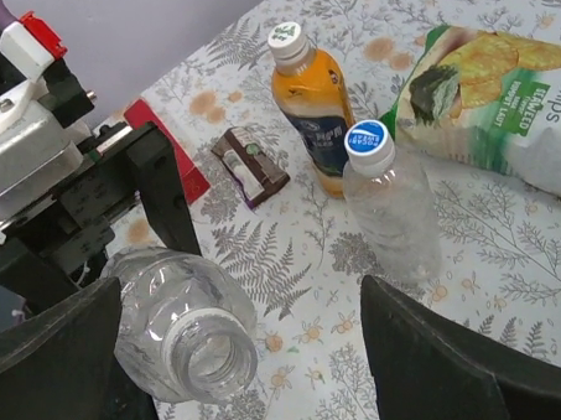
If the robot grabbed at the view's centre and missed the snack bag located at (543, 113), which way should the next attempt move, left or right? Right.
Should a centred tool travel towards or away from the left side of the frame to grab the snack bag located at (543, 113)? Away from.
